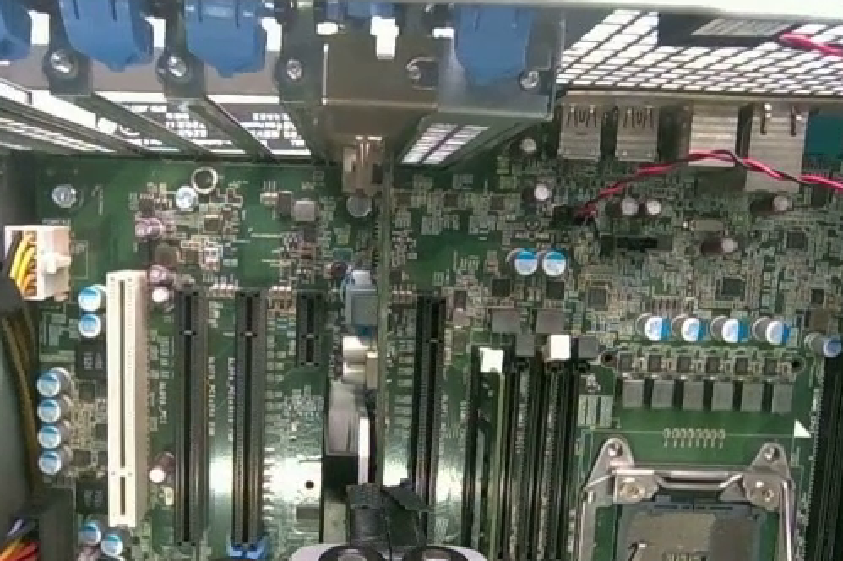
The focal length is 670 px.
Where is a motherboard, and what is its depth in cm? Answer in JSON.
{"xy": [581, 364], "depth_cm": 21.8}
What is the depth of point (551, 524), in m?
0.235
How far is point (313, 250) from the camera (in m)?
0.228
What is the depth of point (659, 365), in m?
0.230
